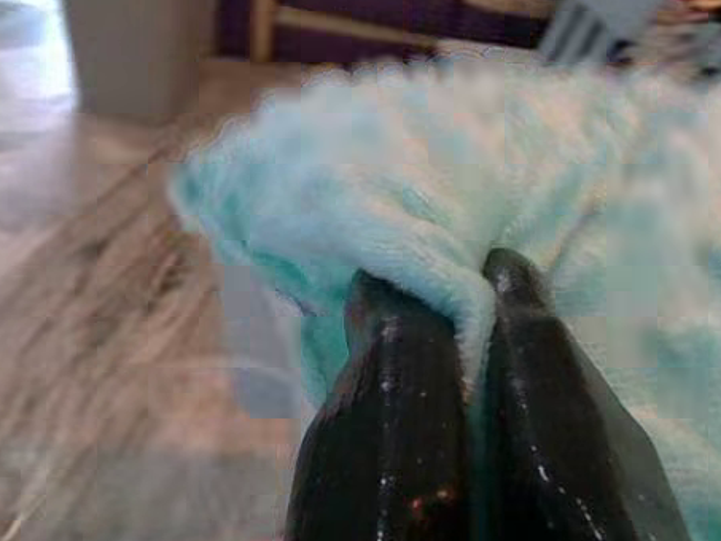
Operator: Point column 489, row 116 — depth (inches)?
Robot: about 5.1 inches
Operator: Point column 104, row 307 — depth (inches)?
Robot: about 44.8 inches
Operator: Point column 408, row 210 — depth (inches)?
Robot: about 3.7 inches
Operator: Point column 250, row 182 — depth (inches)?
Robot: about 4.7 inches
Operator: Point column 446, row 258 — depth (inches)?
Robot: about 3.3 inches
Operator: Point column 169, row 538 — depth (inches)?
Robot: about 35.4 inches
